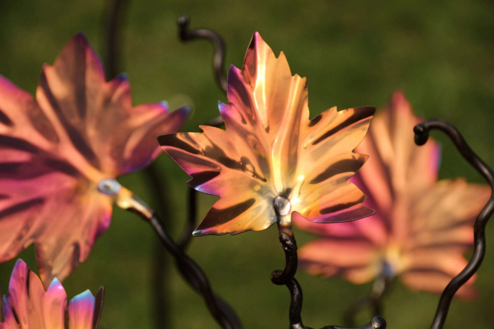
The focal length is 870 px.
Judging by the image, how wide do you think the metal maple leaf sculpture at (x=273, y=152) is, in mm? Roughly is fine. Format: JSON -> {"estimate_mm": 85}
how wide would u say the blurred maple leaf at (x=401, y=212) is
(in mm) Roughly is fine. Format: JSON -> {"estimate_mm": 101}
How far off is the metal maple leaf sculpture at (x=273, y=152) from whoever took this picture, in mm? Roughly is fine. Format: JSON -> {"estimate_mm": 365}
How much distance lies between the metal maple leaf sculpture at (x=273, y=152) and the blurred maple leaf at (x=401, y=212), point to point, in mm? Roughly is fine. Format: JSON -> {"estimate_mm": 150}
